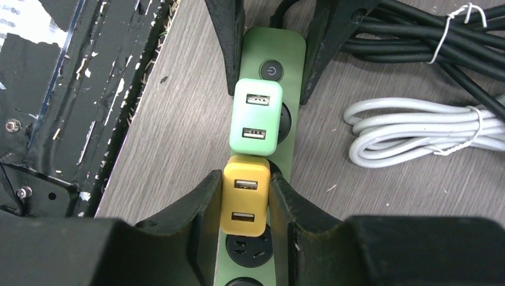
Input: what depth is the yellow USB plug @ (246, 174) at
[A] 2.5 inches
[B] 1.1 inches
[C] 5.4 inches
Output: [C]
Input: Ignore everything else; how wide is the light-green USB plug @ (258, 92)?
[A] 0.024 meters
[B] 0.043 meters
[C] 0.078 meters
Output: [A]
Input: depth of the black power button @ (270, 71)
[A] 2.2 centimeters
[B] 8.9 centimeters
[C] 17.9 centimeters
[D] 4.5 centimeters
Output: [C]
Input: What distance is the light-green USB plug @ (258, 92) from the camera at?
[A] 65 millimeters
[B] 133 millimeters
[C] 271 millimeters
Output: [B]
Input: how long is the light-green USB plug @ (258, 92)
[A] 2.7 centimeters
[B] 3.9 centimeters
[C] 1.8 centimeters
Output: [B]
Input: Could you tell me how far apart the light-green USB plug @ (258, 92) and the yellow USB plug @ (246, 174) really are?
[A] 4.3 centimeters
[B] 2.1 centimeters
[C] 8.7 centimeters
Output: [A]
